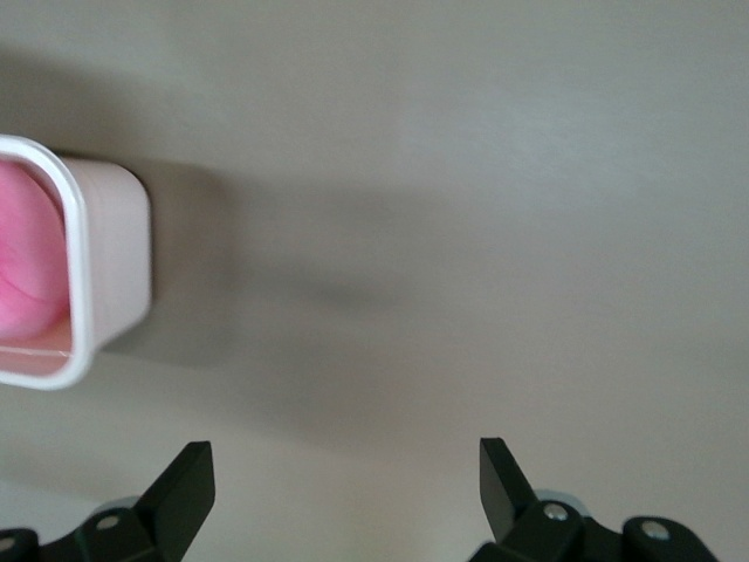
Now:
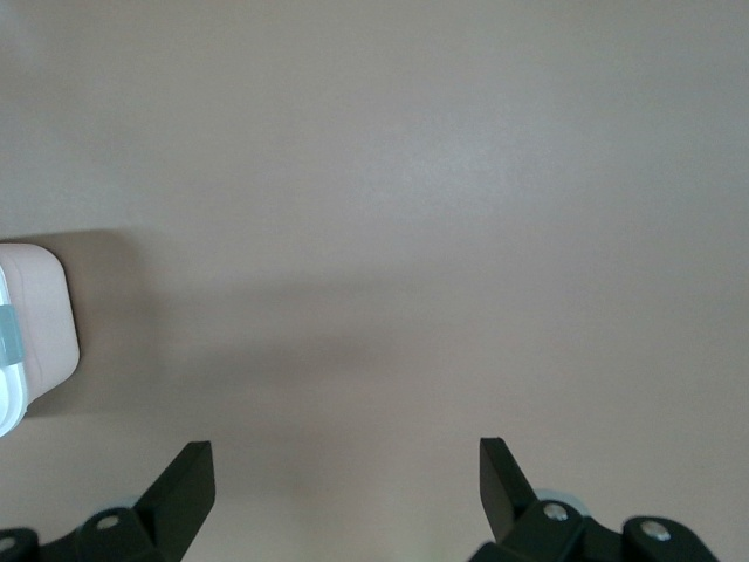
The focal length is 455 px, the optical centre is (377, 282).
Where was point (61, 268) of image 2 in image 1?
[147, 199]
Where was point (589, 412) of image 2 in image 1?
[730, 517]
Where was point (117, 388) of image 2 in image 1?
[185, 346]
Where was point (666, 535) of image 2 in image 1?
on the gripper
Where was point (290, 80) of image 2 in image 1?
[472, 21]
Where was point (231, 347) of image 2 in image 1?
[319, 334]
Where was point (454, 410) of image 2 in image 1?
[561, 469]
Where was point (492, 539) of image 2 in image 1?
on the gripper
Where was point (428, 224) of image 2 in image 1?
[600, 248]
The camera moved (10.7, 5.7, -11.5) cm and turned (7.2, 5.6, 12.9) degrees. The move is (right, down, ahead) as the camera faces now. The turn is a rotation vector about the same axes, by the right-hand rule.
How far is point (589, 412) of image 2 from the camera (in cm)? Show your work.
Same point in image 1: (730, 517)
Lens distortion: small
Corrected for the turn = (730, 517) rotated by (-7.2, -5.6, -12.9) degrees = (730, 491)
Shift in x = 730 - 589 = 141 px
Pixels from centre = 730 - 377 = 353 px
Depth = (focal length · move right - pixels from centre · move ahead) / shift = (455 · 10.7 - 353 · (-11.5)) / 141 = (4868.5 - (-4059.5)) / 141 = 8928 / 141 = 63.3 cm
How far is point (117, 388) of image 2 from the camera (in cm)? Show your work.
Same point in image 1: (185, 346)
Lens distortion: small
Corrected for the turn = (185, 346) rotated by (-7.2, -5.6, -12.9) degrees = (151, 460)
Shift in y = 460 - 388 = 72 px
Pixels from centre = 460 - 282 = 178 px
Depth = (focal length · move down - pixels from centre · move ahead) / shift = (455 · 5.7 - 178 · (-11.5)) / 72 = (2593.5 - (-2047)) / 72 = 4640.5 / 72 = 64.5 cm
